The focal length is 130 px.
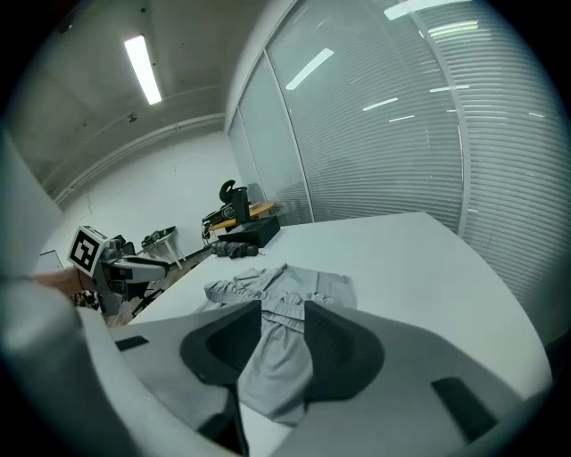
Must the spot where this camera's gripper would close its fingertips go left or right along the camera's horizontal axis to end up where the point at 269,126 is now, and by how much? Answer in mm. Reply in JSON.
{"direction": "left", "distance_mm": 169}

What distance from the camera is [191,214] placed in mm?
2548

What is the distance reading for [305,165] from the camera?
3.548 feet

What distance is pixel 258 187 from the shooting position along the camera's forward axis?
7.088 feet

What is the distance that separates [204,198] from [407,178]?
3.222 m

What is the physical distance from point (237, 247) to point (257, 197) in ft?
6.614

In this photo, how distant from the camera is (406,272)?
22.2 centimetres

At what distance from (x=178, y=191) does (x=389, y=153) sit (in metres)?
3.342

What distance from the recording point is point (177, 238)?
8.117 ft

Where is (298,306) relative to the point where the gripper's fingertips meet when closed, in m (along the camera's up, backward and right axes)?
(-0.084, -0.121, 0.029)

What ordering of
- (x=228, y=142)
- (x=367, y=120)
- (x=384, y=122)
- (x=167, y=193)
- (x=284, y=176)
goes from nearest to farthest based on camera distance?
(x=384, y=122)
(x=367, y=120)
(x=284, y=176)
(x=167, y=193)
(x=228, y=142)

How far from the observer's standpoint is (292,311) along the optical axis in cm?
22.0

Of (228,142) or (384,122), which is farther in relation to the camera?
(228,142)

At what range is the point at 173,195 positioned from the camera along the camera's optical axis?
2.288m

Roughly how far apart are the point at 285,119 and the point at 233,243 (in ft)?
3.866

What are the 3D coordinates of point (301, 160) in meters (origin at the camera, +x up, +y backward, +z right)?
(0.630, -1.095, 0.131)

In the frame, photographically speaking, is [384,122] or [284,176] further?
[284,176]

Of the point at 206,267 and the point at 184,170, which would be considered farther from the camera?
the point at 184,170

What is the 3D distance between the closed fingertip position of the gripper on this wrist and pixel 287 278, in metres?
0.231

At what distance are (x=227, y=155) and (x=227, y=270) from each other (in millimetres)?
3075

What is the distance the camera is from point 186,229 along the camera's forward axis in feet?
8.372

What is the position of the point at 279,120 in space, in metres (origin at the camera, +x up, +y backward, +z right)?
(1.063, -1.073, -0.063)

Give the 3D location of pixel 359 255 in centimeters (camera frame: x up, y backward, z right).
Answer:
(-6.3, -32.7, 19.5)

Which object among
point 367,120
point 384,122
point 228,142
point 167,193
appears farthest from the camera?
point 228,142

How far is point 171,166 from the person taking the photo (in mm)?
2139

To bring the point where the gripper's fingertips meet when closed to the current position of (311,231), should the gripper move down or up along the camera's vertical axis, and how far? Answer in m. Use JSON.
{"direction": "up", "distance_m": 0.054}

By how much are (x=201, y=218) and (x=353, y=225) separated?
3.062 meters
